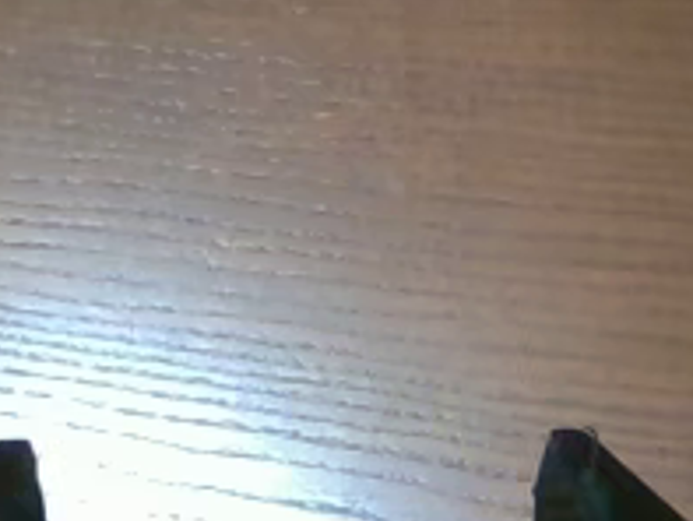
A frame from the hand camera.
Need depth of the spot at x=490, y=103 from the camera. Estimated at 0.257 m.
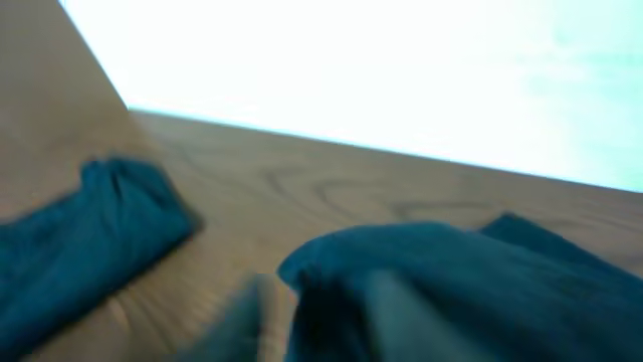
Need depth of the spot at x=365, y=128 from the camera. Estimated at 0.465 m.
